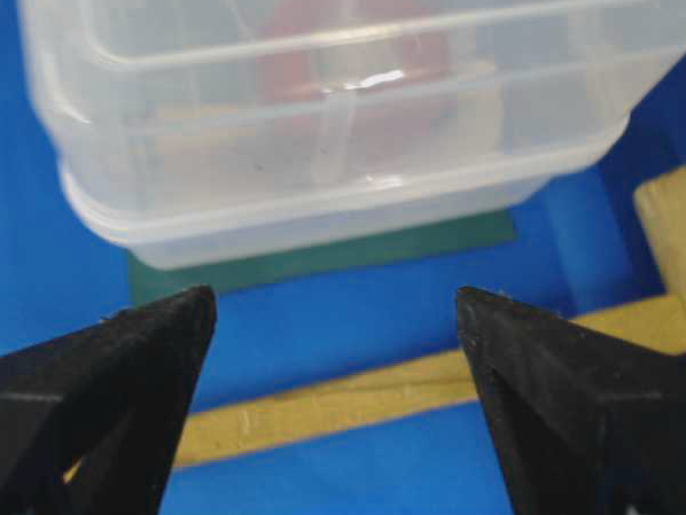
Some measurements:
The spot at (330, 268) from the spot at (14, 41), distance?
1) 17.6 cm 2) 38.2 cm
1)
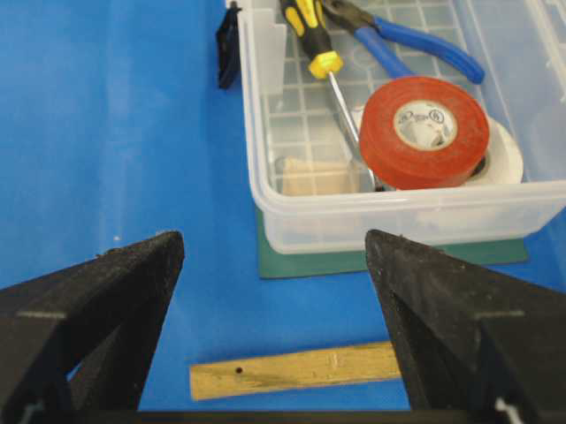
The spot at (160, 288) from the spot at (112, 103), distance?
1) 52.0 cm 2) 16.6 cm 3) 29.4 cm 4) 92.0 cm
3)
